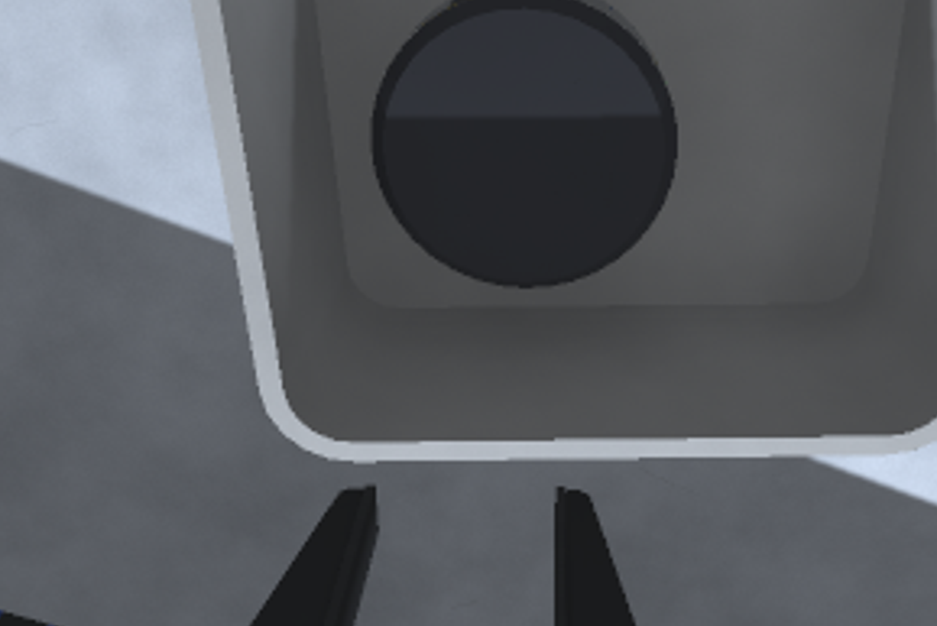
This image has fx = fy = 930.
Input: Which way, and how far, should the hand shift sideways to be centered on the bin seen at (766,4), in inches?
Output: 2.9in to the right
Input: How far is the can seen at (523,134) displaced vertically from the end effector's aim, in the end effector frame, in inches?
Output: 0.3in up
Input: how far r the fingers from the point at (419,387)
(Unit: inches)
Output: 5.9in
Input: Along the approach direction, how far is the bin seen at (766,4) past the fingertips, in inches?
Output: 7.2in
Input: How far should the end effector advance along its axis to be level with the can seen at (523,134), in inches?
Output: 5.9in
